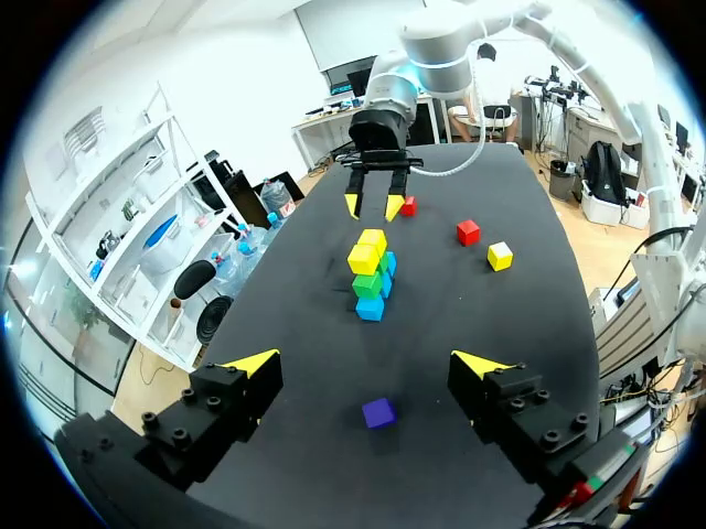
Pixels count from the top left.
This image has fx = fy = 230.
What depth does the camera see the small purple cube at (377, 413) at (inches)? 8.8 in
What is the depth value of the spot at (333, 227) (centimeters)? 53.5 cm
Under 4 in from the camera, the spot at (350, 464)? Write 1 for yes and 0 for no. 0
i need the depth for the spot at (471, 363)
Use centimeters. 8.8 cm
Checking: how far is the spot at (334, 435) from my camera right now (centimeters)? 23.8 cm
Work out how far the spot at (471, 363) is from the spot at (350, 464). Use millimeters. 237 mm
